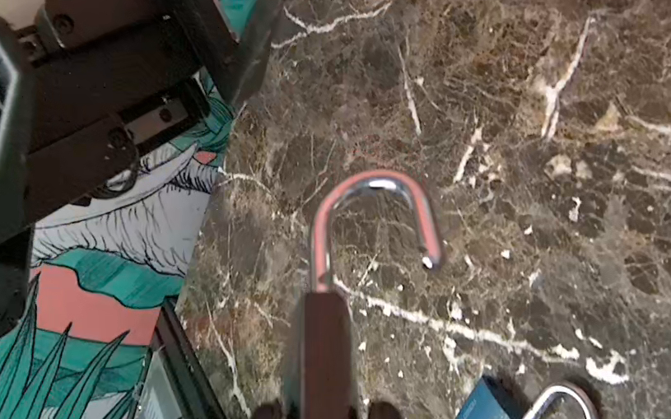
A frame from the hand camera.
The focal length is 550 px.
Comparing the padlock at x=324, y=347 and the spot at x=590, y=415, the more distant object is the spot at x=590, y=415.
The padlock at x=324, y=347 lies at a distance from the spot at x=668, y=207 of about 24.0 centimetres.
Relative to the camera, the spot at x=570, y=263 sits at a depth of 31.1 centimetres.
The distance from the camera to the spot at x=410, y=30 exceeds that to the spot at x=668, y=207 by 17.9 centimetres.
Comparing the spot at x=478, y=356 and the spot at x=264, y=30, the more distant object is the spot at x=478, y=356.
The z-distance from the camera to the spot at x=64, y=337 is 76.0 centimetres.
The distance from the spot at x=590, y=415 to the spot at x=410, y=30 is 28.9 centimetres.
